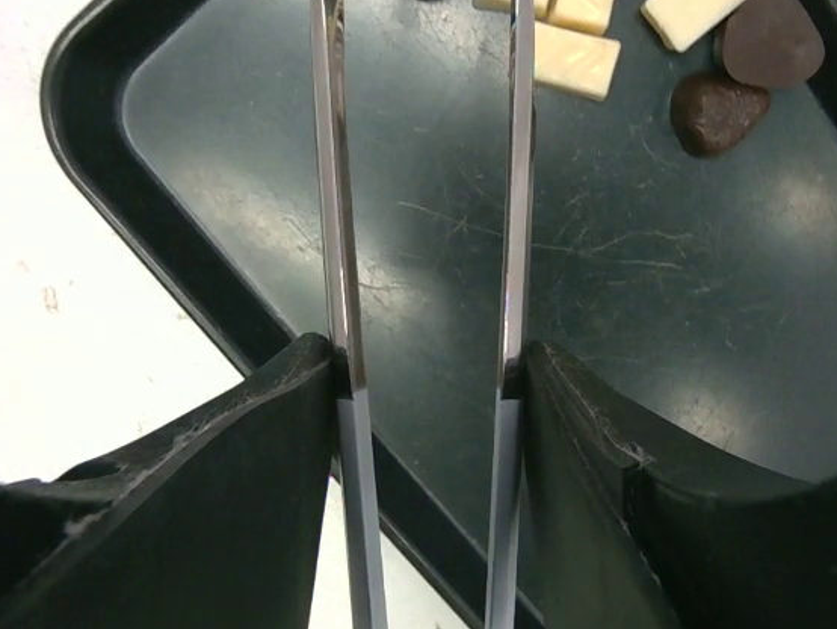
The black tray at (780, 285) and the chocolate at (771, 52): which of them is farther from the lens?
the black tray

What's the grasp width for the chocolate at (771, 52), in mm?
30 millimeters

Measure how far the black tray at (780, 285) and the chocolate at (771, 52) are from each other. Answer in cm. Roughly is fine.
9 centimeters

